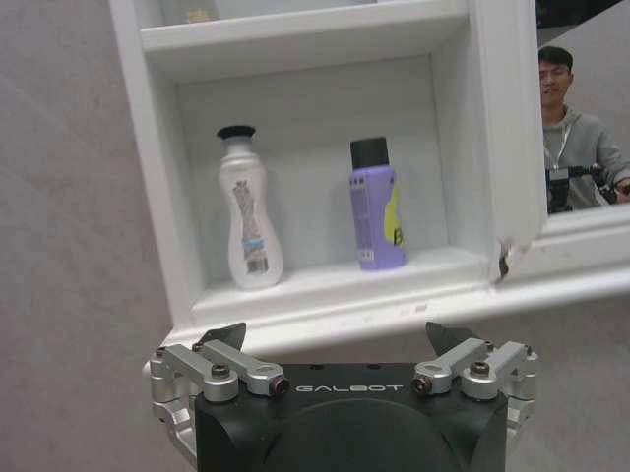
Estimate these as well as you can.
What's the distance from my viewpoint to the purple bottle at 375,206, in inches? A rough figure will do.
approximately 14 inches
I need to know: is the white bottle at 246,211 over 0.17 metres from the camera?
yep
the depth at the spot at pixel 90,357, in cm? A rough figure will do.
approximately 41 centimetres
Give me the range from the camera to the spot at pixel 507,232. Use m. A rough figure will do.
approximately 0.32 metres
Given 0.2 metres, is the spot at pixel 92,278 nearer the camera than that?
nope
